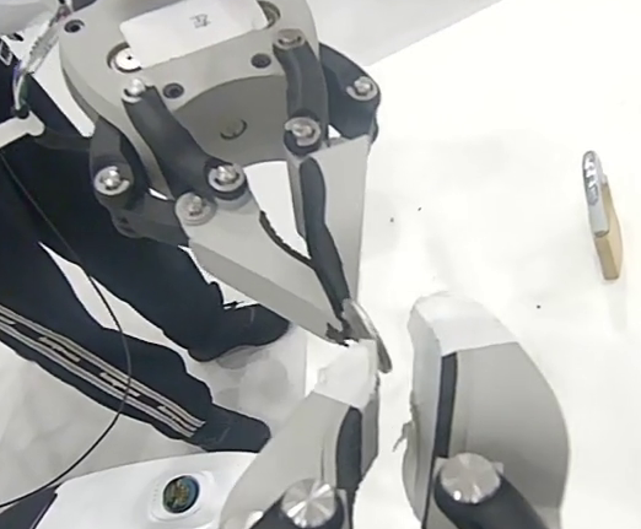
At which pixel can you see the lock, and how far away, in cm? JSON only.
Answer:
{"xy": [603, 212], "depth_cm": 27.6}

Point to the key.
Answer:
[370,333]

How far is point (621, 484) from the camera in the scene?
0.230 m

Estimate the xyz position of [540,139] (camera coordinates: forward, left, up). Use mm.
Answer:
(381, -144, 81)

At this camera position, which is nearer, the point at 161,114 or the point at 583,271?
the point at 161,114

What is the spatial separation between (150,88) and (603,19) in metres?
0.378

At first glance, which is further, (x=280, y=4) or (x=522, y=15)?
(x=522, y=15)

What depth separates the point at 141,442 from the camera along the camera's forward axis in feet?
5.561

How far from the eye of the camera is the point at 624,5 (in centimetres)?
42.1

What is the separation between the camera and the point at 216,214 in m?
0.159

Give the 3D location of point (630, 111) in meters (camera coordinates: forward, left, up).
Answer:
(0.358, -0.191, 0.095)

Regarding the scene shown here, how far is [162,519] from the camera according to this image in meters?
0.721

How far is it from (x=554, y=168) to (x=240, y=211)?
0.263m

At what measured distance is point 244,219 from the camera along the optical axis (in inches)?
6.29

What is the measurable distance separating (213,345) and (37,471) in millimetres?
906

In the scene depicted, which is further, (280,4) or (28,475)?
(28,475)

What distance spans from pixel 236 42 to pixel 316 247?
0.214ft

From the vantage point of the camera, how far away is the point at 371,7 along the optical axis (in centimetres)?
228.0

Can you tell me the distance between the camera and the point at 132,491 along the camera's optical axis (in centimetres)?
78.2
